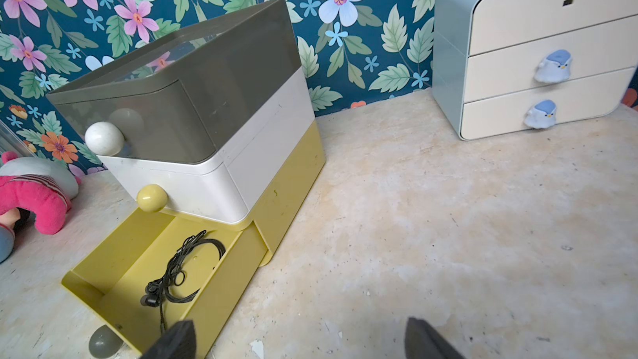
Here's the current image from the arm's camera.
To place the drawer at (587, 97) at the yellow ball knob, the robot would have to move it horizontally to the left in the image.
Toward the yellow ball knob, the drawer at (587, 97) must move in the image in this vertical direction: down.
